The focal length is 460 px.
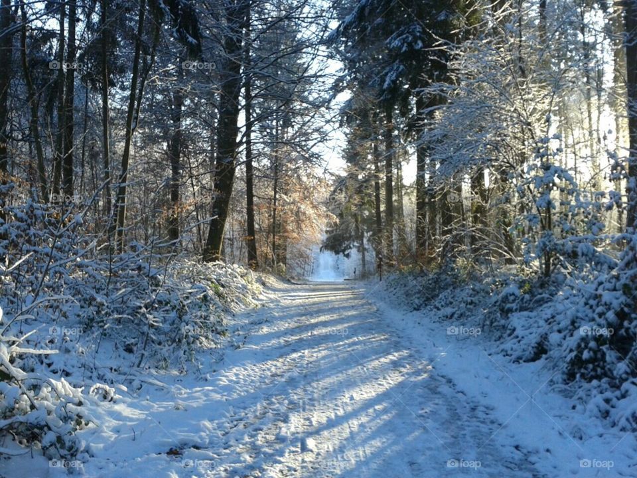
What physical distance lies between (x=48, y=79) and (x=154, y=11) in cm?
601

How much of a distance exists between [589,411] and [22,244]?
710cm

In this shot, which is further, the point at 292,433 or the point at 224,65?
the point at 224,65

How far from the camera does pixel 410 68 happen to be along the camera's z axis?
1409 centimetres

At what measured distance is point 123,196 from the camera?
756 centimetres

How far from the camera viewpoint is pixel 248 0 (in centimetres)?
1194

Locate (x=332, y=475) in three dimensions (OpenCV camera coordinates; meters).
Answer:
(0.11, 1.95, 3.83)

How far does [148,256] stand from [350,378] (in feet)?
11.6

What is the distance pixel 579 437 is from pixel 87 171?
20024mm

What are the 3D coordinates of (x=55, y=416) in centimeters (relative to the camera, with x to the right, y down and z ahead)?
(-219, 148, 385)

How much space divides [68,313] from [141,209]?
21.3 ft

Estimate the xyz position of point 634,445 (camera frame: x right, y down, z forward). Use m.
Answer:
(2.83, 1.85, 4.16)

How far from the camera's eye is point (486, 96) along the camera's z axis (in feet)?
29.6

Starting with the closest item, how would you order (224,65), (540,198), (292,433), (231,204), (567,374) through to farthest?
(292,433) → (567,374) → (540,198) → (224,65) → (231,204)

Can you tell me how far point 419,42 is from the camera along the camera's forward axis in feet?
44.9

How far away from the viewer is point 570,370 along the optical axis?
221 inches

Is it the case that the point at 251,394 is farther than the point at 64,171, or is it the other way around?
the point at 64,171

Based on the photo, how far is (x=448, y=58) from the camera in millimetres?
13211

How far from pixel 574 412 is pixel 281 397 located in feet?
10.9

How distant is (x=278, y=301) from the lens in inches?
576

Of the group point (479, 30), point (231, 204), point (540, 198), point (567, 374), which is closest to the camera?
point (567, 374)

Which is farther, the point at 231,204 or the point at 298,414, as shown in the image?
the point at 231,204

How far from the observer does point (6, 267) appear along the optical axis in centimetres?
587
